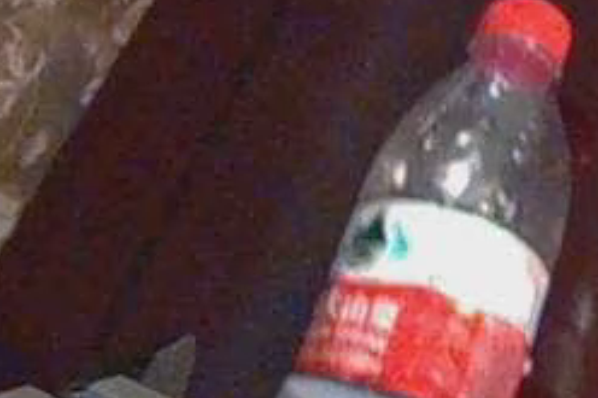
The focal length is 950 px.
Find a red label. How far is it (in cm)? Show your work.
Pixel: (399, 338)
Opposite edges: (316, 313), (519, 382)
Size in pixels = √((519 − 316)² + (382 − 313)²) = 214 px
True size ≈ 6.1 cm
Distance from the camera = focal length × true size / size in pixels = 950 × 6.1 / 214 = 27.1 cm
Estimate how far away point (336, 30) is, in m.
0.417
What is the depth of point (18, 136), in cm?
102.4
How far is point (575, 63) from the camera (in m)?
0.366
